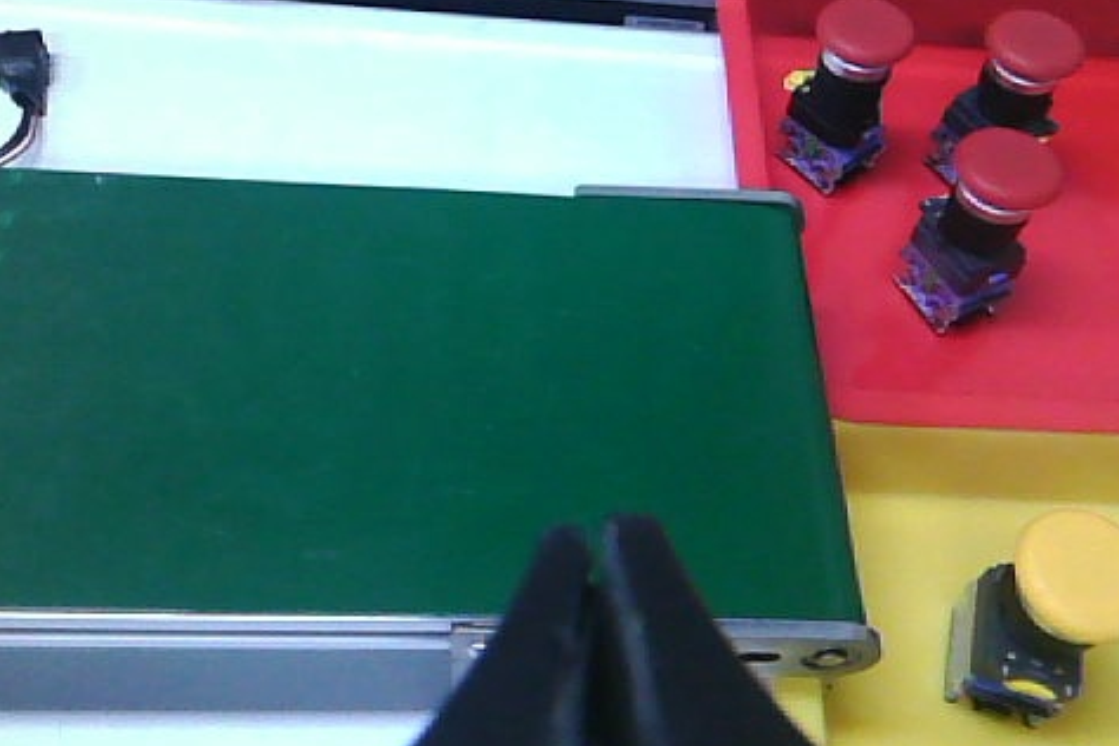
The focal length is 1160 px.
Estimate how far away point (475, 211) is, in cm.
38.3
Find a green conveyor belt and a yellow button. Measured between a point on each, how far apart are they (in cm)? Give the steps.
Green conveyor belt: pixel (135, 393), depth ≈ 33.1 cm
Yellow button: pixel (1084, 577), depth ≈ 31.0 cm
Offset across the image ≈ 26.4 cm
Depth offset = 33.1 − 31.0 = 2.1 cm
Straight-line distance = √(offset across the image² + depth offset²) = √(26.4² + 2.1²) = 26.5 cm
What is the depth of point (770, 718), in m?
0.078
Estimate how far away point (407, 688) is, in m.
0.331
